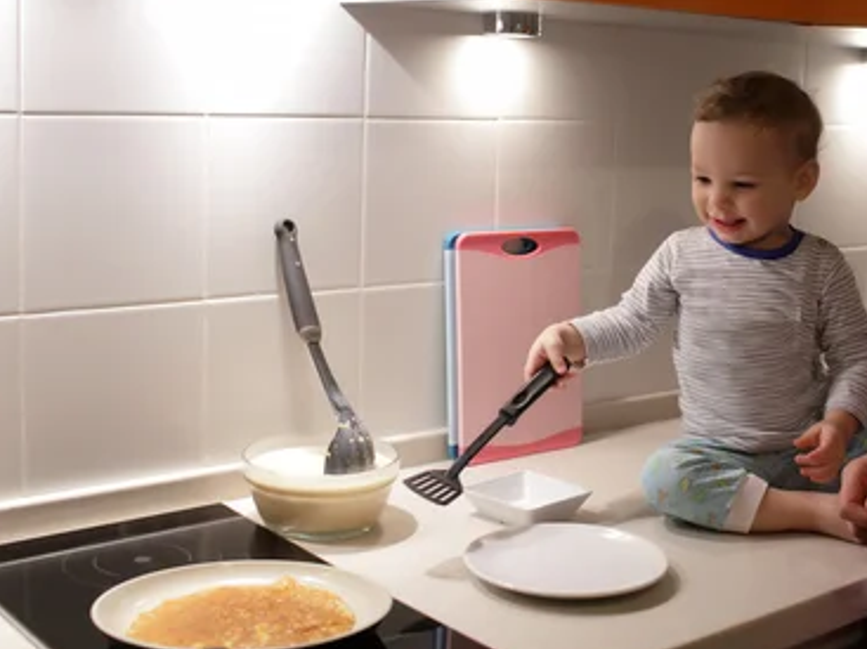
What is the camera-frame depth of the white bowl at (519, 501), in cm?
142.2
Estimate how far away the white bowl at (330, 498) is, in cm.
131.3
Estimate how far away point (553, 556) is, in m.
1.28
